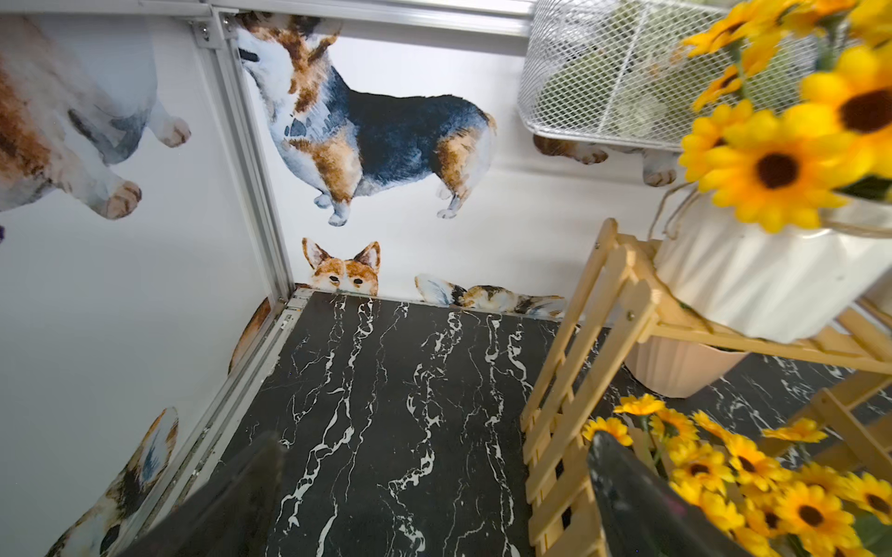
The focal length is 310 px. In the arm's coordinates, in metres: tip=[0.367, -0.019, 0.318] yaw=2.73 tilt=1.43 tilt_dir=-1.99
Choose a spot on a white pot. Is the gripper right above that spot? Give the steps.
White pot: at (769, 285)
Where the gripper would land: below the picture
Gap right in the picture ≈ 0.175 m
Gap up in the picture ≈ 0.081 m
Picture right, in the arm's axes = (cos(yaw), sin(yaw)) = (cos(2.73), sin(2.73)) = (-0.916, 0.400)
Picture up, in the arm's axes = (-sin(yaw), cos(yaw)) = (-0.400, -0.916)
Move = gap right * picture right + gap up * picture up = 0.175 * (-0.916, 0.400) + 0.081 * (-0.400, -0.916) = (-0.193, -0.004) m
New position = tip + move = (0.367, -0.019) + (-0.193, -0.004) = (0.174, -0.023) m
Distance to move = sqrt((-0.193)^2 + (-0.004)^2) = 0.193 m
Lined up (within 0.02 m)? 0.193 >= 0.02, so no
